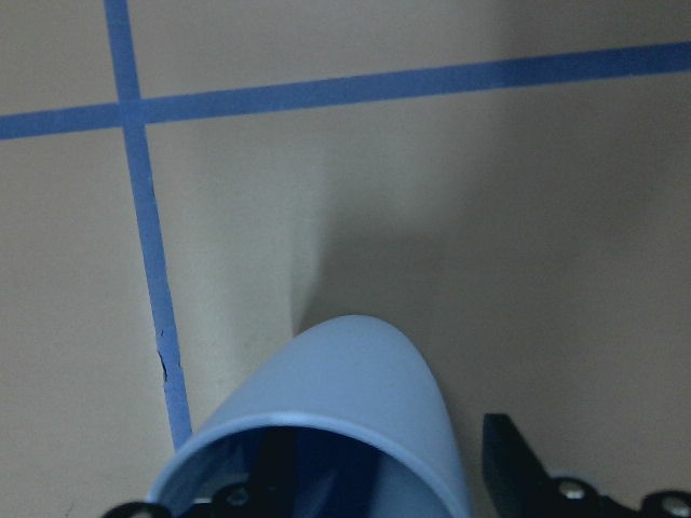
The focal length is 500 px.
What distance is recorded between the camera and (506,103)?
0.184 m

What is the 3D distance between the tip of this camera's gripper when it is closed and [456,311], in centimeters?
6.4

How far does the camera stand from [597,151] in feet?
0.602

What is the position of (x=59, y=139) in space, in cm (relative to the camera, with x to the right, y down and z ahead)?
(-12.0, -5.1, 20.8)

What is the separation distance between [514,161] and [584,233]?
1.52 inches

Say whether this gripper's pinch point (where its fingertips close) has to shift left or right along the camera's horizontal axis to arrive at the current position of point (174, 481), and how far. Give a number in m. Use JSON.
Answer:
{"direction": "left", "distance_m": 0.060}

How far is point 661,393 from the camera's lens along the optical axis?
19.9 centimetres

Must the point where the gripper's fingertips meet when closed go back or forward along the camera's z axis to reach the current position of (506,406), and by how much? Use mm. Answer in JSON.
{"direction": "forward", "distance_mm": 48}

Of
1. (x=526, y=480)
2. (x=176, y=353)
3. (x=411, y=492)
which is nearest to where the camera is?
(x=526, y=480)

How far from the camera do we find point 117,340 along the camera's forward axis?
0.224 meters

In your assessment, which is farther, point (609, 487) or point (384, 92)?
point (609, 487)

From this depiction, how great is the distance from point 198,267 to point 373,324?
7.8cm

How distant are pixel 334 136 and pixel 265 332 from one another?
3.44 inches

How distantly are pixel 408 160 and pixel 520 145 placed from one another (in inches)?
1.64

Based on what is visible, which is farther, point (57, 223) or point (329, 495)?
point (57, 223)

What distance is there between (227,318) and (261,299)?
1.8cm

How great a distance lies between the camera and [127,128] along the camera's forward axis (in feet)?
0.668

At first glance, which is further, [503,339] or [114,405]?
[114,405]

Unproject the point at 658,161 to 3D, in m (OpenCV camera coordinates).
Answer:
(0.113, -0.036, 0.182)

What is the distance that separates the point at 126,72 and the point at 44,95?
0.038 meters

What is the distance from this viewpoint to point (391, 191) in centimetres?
19.6

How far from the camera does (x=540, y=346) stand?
201 millimetres

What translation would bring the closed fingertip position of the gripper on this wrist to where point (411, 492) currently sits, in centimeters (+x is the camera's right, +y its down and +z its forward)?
(1.0, 2.3, 1.4)

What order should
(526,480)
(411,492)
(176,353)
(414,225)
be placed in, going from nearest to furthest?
(526,480)
(411,492)
(414,225)
(176,353)

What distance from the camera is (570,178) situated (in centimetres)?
18.7

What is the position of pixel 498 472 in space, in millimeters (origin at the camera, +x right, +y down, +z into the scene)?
(41, 58, 137)

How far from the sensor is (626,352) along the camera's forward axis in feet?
0.648
